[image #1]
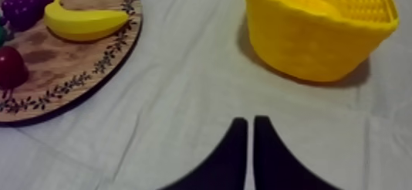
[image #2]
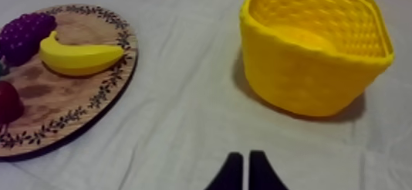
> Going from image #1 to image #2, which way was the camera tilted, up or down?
up
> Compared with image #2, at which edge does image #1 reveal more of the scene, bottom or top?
bottom
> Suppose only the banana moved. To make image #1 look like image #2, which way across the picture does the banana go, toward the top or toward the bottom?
toward the bottom
